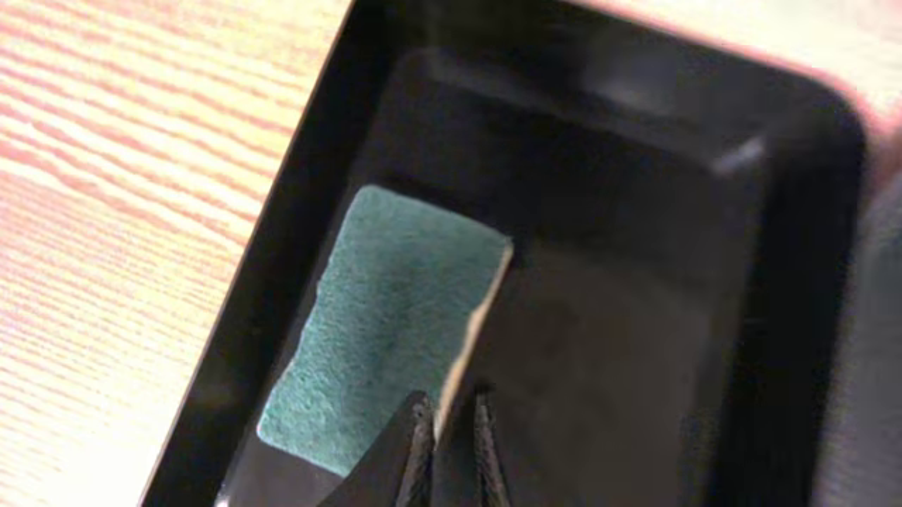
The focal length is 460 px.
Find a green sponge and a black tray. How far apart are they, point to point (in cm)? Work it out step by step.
Green sponge: at (417, 259), depth ~ 17.3 cm
Black tray: at (653, 155), depth ~ 19.7 cm
Gap in the image plane ~ 10.9 cm
Depth gap = 19.7 - 17.3 = 2.4 cm
Distance = sqrt(gap in the image plane**2 + depth gap**2) = sqrt(10.9**2 + 2.4**2) = 11.2 cm
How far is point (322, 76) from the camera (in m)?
0.15
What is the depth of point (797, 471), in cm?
14.5
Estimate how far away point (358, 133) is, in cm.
19.1
